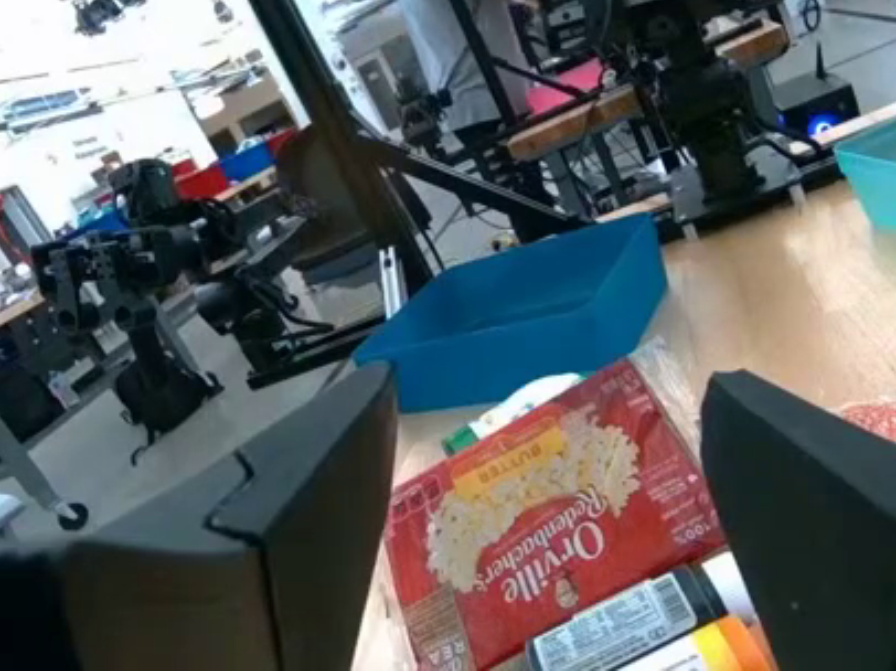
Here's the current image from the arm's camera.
Query: If this image is rotated 90 degrees clockwise, would the bottle seen at (638, 619) end up above or below the gripper?
Result: below
Query: Would it be wrong to say the gripper is to the right of the bottle seen at (638, 619) in the wrist camera image?
Result: yes
